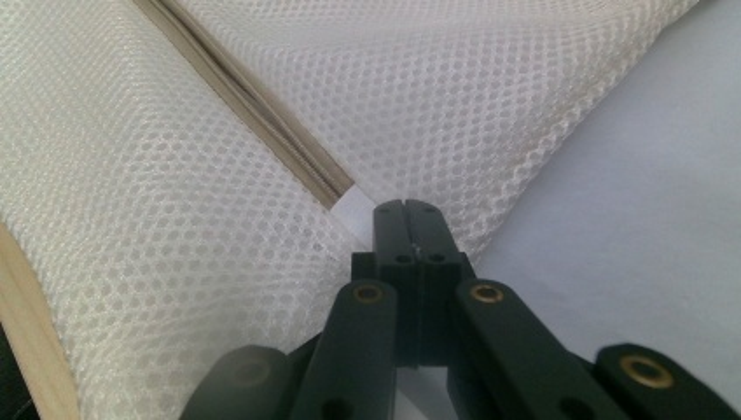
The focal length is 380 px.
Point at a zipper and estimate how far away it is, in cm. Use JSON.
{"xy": [261, 111], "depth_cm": 12.7}
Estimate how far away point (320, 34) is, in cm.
14.6
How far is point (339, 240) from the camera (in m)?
0.095
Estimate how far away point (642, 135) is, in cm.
13.4
